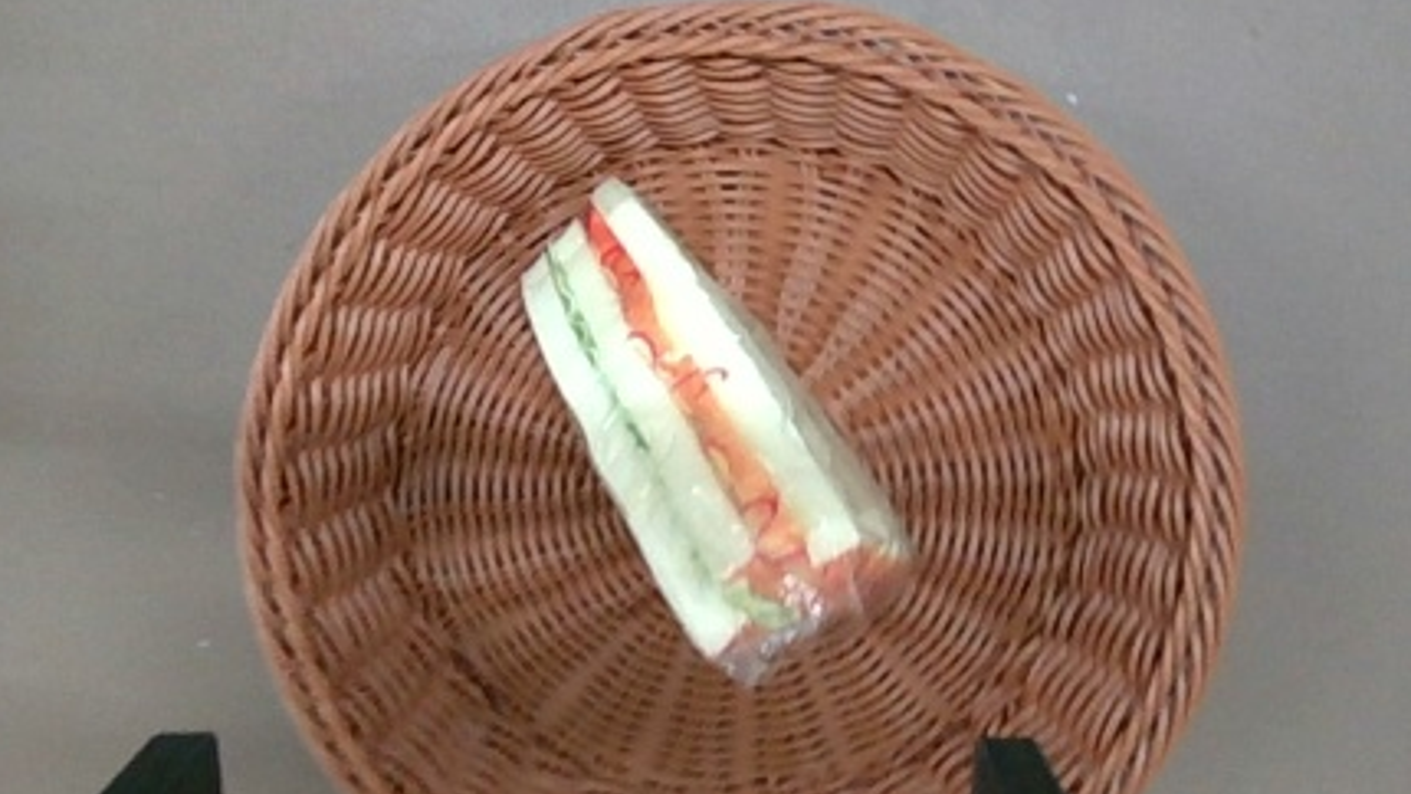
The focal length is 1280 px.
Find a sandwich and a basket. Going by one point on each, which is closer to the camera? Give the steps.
Sandwich: at (700, 424), depth ≈ 31.7 cm
Basket: at (1022, 300), depth ≈ 40.5 cm
Comparison: 31.7 < 40.5
Answer: sandwich
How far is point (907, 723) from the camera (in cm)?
41.7
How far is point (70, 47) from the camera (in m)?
0.415
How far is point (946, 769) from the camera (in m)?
0.409
